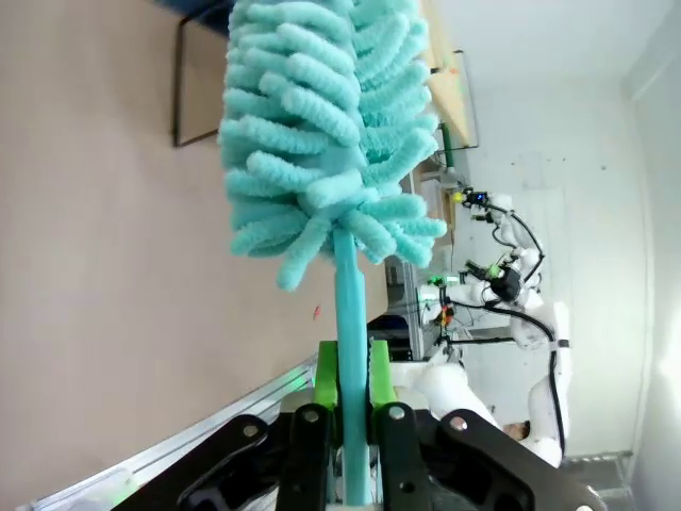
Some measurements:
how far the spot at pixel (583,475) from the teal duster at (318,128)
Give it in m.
Best guess: 4.818 meters.
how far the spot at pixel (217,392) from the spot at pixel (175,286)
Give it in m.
Best guess: 0.175 meters.
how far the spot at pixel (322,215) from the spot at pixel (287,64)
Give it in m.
Best guess: 0.052 meters.
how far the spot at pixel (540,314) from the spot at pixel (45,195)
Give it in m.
Best guess: 1.173 meters.
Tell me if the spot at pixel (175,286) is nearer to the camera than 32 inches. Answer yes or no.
yes
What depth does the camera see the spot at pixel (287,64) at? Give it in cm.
11.1 centimeters or so.
